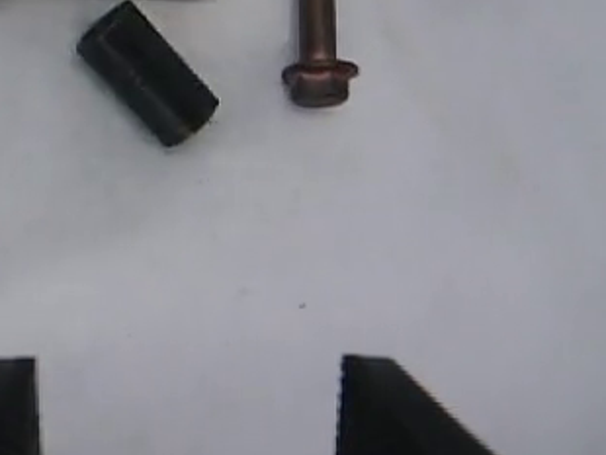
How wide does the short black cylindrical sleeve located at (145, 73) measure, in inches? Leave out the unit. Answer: 0.7
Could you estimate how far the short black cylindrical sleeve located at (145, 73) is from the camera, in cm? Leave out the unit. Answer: 22.4
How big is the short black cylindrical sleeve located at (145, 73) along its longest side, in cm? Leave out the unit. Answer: 3.6
